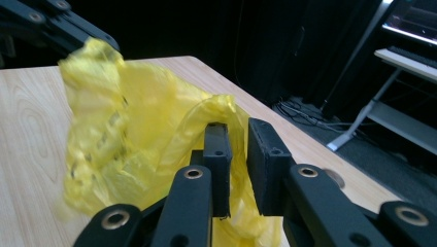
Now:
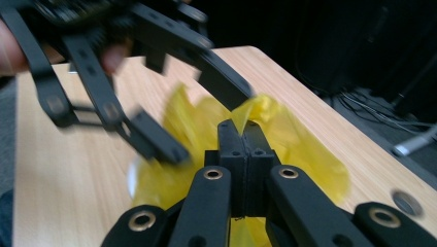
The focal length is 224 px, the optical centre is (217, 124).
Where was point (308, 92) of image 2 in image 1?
[245, 94]
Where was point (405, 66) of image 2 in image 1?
[325, 76]
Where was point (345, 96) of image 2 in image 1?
[282, 104]
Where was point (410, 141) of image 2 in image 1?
[337, 139]
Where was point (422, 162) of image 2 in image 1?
[347, 155]
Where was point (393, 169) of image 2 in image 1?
[320, 152]
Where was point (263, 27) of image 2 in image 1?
[203, 43]
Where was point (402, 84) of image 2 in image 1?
[325, 92]
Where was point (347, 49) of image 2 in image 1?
[279, 62]
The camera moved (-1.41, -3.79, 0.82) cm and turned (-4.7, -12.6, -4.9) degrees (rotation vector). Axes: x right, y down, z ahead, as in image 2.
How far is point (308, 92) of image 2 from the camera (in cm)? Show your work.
Same point in image 1: (245, 94)
Lens distortion: small
Without the rotation = (245, 94) rotated by (4.7, 12.6, 4.9) degrees = (302, 78)
Parallax in y = 78 − 92 = -14 px
Pixels from centre = 78 − 124 = -46 px
Depth = (focal length × move down − pixels from centre × move ahead) / parallax = (224 × (-3.79) − (-46) × 0.82) / (-14) = (-848.96 − (-37.72)) / (-14) = -811.24 / (-14) = 57.9 cm
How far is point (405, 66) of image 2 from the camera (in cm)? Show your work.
Same point in image 1: (325, 76)
Lens distortion: small
Without the rotation = (325, 76) rotated by (4.7, 12.6, 4.9) degrees = (403, 61)
Parallax in y = 61 − 66 = -5 px, too small to triangulate
Estimated depth ≈ 174.9 cm
